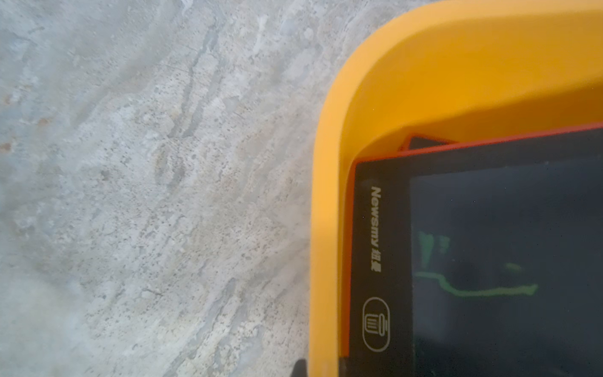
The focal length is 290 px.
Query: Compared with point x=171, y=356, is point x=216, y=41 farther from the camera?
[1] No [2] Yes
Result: 2
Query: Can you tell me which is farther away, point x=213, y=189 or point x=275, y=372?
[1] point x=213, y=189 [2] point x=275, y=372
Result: 1
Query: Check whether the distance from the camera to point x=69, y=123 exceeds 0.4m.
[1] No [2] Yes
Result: 1
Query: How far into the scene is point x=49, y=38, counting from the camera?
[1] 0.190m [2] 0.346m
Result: 1
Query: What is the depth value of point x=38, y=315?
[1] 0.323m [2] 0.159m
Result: 2
